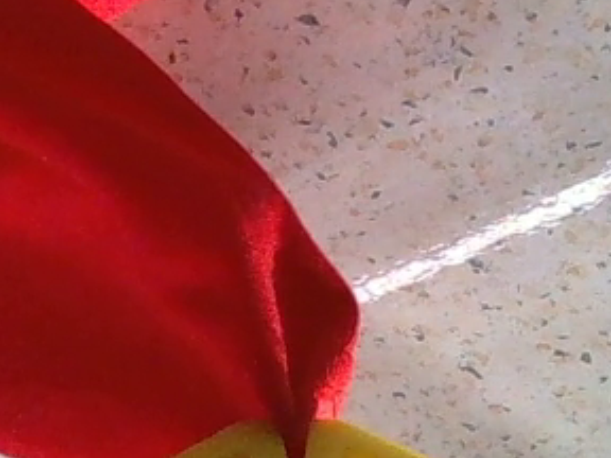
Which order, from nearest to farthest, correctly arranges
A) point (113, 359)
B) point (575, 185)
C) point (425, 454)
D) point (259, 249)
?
point (259, 249), point (113, 359), point (575, 185), point (425, 454)

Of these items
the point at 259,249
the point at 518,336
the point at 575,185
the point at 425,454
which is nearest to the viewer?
the point at 259,249

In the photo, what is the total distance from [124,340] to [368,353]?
90mm

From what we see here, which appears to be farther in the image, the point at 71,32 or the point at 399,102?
the point at 399,102

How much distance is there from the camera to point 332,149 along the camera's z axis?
184mm

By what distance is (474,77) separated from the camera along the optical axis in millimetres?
164

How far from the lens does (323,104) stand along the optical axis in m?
0.178

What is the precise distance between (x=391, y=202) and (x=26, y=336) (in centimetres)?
8.3

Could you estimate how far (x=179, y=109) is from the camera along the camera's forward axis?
0.396 ft

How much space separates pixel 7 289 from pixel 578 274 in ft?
0.381

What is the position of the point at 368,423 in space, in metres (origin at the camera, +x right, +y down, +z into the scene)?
(0.016, 0.051, 0.225)

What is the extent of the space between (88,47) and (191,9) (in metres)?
0.058

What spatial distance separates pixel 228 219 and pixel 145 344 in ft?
0.103

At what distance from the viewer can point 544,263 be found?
7.18 inches

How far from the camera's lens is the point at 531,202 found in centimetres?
17.5

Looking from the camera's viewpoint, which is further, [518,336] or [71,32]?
[518,336]

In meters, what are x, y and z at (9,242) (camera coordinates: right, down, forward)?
(-0.050, 0.002, 0.139)

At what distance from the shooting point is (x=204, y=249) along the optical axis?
0.372 ft

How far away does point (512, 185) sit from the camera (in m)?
0.175

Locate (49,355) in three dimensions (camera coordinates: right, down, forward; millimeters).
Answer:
(-43, 21, 142)

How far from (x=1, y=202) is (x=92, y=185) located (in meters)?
0.024

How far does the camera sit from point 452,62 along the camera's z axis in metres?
0.164

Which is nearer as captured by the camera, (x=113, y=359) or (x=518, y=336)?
(x=113, y=359)
